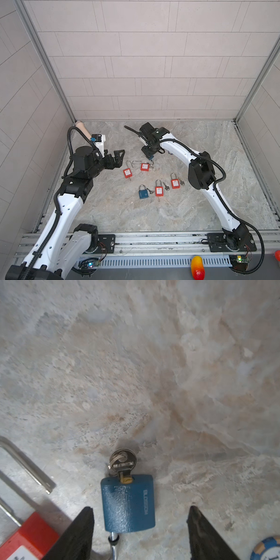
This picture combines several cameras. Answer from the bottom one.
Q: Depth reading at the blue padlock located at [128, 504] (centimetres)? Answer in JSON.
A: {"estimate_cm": 11.6}
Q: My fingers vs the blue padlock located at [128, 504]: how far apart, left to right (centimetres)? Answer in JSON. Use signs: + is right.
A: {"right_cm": -0.4}
